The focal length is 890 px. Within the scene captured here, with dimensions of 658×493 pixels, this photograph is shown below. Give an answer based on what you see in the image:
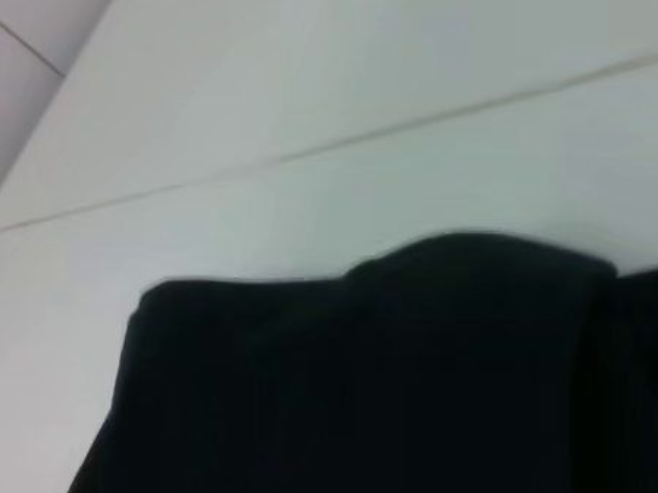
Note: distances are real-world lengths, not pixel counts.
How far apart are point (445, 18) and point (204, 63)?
0.749 ft

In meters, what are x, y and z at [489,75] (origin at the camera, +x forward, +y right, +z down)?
(0.400, 0.073, -0.077)

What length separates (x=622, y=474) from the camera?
238 millimetres

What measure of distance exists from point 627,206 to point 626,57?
7.5 centimetres

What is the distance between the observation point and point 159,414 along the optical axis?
0.382 metres

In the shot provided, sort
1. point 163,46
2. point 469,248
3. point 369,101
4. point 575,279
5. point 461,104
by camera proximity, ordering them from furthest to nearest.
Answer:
point 163,46, point 369,101, point 461,104, point 469,248, point 575,279

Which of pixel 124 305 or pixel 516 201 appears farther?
pixel 124 305

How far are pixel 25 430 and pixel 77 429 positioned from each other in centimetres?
5.2

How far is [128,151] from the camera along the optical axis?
2.063 ft

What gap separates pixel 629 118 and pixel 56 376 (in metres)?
0.340

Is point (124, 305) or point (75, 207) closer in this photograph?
point (124, 305)

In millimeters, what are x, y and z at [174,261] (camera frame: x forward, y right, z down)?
(494, -85, 9)

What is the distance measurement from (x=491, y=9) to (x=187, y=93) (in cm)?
26.0

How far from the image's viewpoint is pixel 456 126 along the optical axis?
1.295ft

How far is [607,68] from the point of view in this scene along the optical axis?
0.351 m

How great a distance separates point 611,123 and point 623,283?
7.8 cm

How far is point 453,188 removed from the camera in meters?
0.371

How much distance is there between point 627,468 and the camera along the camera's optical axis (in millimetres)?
238

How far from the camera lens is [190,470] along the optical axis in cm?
35.0

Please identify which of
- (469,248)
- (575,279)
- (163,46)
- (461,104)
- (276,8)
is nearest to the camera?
(575,279)

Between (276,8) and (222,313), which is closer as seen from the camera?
(222,313)

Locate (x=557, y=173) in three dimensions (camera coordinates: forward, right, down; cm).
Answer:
(33.5, 8.7, -2.8)

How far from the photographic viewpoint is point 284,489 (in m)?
0.313
